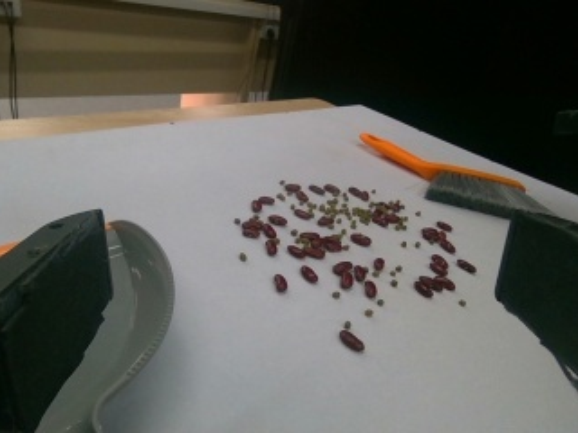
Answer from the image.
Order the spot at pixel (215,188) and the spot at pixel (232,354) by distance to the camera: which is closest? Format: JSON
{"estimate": "spot at pixel (232,354)"}
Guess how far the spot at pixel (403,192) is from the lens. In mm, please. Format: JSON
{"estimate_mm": 431}
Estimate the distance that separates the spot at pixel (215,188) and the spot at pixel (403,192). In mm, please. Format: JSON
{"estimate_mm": 206}
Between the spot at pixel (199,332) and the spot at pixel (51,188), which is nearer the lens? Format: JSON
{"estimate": "spot at pixel (199,332)"}
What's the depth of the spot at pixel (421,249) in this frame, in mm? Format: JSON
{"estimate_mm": 334}
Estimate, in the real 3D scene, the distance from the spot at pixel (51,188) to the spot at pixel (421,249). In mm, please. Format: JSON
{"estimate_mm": 301}
